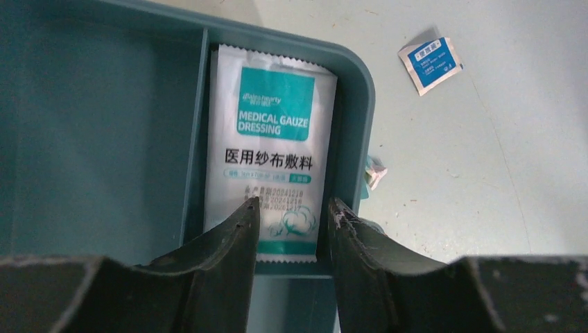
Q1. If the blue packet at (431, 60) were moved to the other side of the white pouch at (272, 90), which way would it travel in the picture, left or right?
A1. Left

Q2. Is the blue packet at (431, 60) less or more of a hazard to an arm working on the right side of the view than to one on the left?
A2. More

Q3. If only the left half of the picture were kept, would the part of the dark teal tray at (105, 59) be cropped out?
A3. No

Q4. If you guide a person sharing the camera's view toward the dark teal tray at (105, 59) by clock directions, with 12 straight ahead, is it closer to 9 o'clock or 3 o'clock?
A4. 9 o'clock

